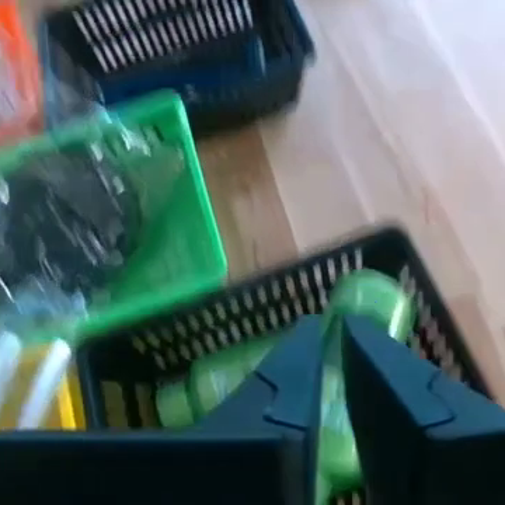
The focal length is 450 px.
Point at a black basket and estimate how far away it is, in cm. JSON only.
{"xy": [223, 49], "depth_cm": 32.7}
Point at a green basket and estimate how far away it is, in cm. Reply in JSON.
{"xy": [177, 268], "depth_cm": 26.0}
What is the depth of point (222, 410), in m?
0.06
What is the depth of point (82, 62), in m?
0.32
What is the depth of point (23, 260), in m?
0.23
